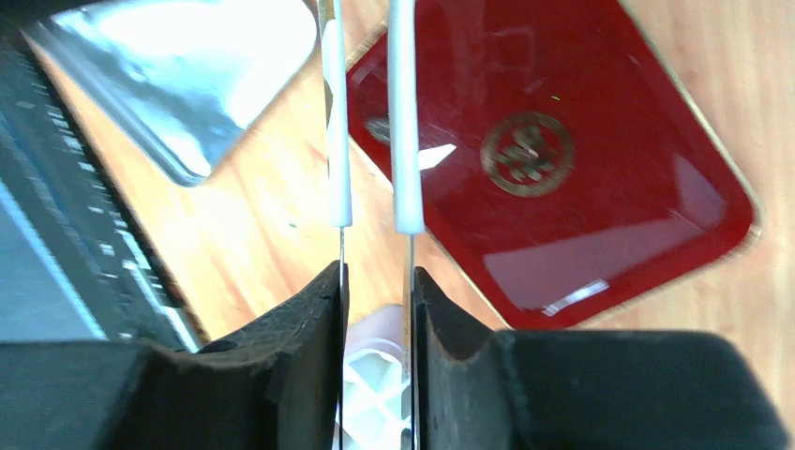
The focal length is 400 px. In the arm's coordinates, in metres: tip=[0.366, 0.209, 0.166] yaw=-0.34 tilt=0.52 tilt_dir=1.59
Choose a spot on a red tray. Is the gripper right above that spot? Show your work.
Red tray: at (586, 199)
Going straight down, the gripper lands at: (428, 168)
Offset right in the picture ≈ 0.105 m
Offset up in the picture ≈ -0.015 m
Picture right, in the arm's axes = (cos(yaw), sin(yaw)) = (cos(-0.34), sin(-0.34)) = (0.943, -0.333)
Picture up, in the arm's axes = (-sin(yaw), cos(yaw)) = (0.333, 0.943)
Move = offset right · picture right + offset up · picture up = 0.105 · (0.943, -0.333) + (-0.015) · (0.333, 0.943) = (0.094, -0.049) m
Goal = tip + move = (0.366, 0.209) + (0.094, -0.049) = (0.460, 0.160) m
Length of the move = √(0.094² + (-0.049)²) = 0.106 m
Lined up (within 0.02 m)? 0.106 ≥ 0.02, so no
